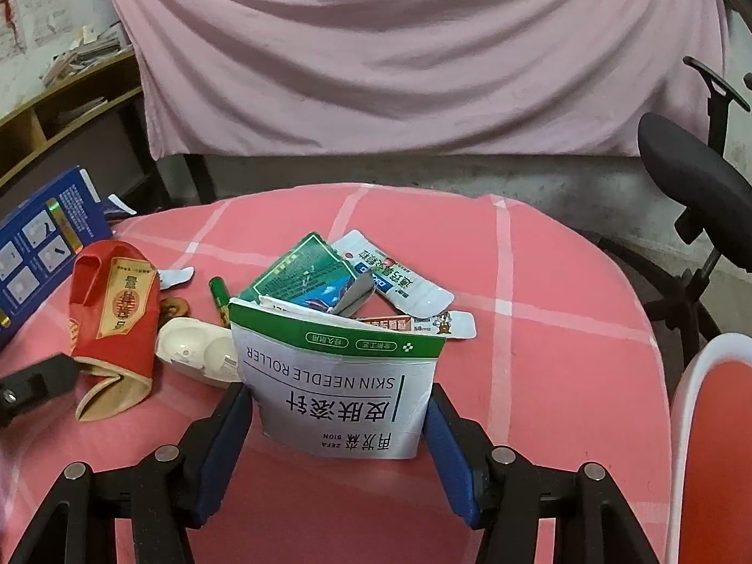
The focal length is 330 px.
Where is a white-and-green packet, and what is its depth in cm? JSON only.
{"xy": [338, 386], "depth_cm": 9.7}
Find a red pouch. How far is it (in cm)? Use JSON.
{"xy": [115, 283], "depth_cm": 14.6}
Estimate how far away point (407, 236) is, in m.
0.20
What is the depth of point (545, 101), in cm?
58.1
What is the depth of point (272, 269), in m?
0.19
